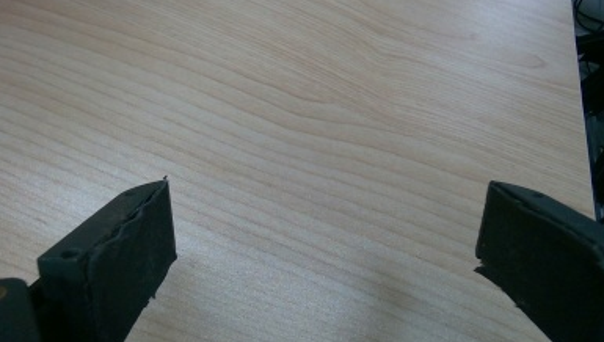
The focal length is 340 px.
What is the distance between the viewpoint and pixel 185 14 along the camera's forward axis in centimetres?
17.9

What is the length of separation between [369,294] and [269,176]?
60 millimetres

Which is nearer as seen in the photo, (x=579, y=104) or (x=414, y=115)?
(x=414, y=115)

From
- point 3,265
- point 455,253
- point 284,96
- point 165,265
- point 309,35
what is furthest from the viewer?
point 309,35

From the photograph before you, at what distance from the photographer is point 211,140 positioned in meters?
0.145

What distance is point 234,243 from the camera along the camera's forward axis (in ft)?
0.412

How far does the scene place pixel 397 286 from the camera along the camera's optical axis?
0.418 ft

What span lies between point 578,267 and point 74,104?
0.575 feet

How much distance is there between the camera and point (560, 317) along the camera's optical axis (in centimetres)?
6.9

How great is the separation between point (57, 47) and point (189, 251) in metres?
0.119

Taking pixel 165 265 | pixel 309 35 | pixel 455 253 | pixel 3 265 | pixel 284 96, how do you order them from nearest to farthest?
pixel 165 265
pixel 3 265
pixel 455 253
pixel 284 96
pixel 309 35

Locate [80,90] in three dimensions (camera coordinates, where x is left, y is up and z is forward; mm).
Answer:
(98, 36, 147)

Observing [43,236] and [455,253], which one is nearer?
[43,236]

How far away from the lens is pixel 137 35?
0.167m

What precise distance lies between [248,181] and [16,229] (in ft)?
0.272

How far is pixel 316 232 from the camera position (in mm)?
133

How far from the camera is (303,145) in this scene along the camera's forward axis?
0.496 ft

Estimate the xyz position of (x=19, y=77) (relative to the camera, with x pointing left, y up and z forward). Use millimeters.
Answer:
(124, 41, 145)

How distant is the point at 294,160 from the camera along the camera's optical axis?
0.147 meters

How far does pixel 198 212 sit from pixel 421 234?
0.089 metres

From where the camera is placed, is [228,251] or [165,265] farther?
[228,251]

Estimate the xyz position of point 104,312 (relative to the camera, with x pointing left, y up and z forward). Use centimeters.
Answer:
(3.6, -2.6, 6.0)

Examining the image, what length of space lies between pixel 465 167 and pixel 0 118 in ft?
0.657
